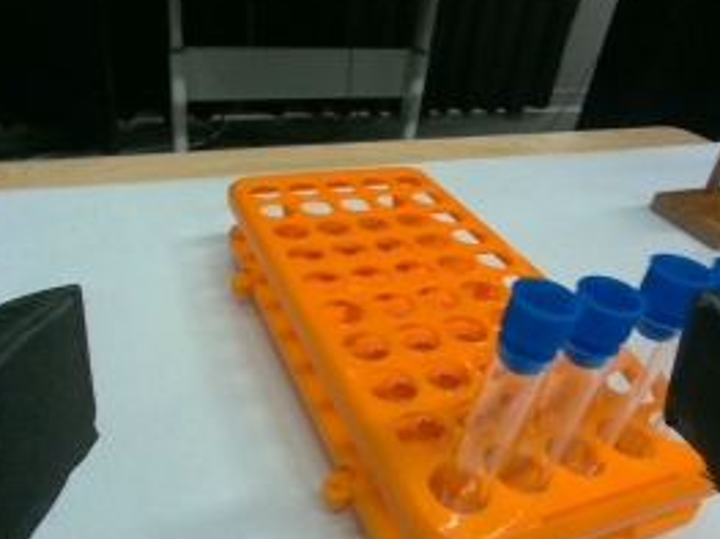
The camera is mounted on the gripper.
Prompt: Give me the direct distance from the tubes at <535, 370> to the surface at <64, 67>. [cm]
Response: Approx. 176.4 centimeters.

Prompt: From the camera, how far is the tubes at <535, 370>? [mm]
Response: Approx. 143 millimeters.

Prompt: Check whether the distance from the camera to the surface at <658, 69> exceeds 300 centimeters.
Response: Nope.

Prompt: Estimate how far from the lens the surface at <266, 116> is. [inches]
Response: Approx. 91.7 inches.

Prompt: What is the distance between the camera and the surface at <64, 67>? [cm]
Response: Approx. 158.0 centimeters.

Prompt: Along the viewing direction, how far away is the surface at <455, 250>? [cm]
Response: Approx. 29.8 centimeters.

